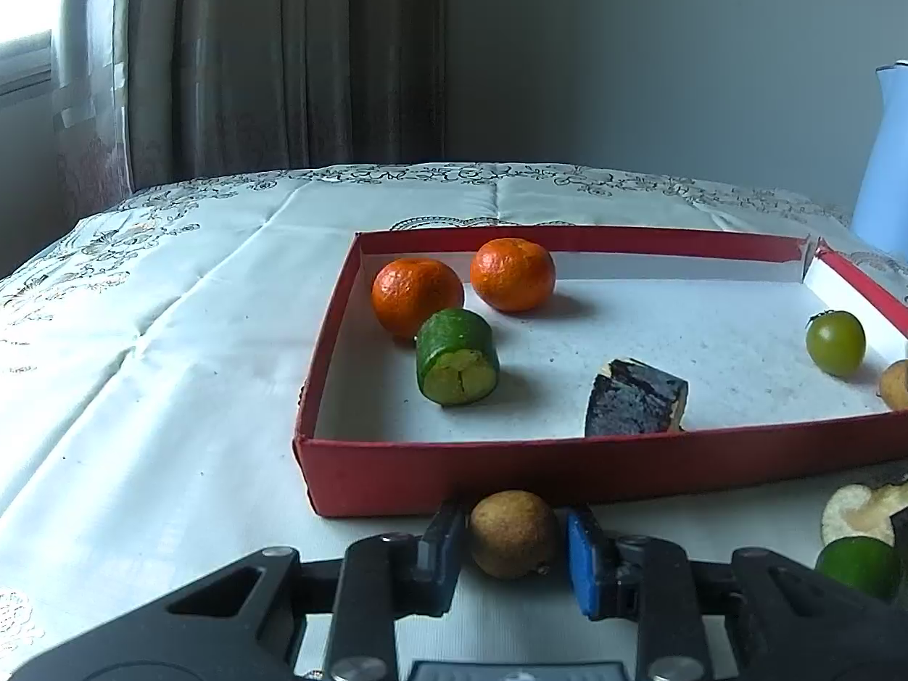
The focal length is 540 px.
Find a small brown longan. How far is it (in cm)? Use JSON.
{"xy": [513, 534], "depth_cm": 14.7}
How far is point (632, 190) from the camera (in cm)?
55.4
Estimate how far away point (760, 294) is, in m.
0.336
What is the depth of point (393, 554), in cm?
9.9
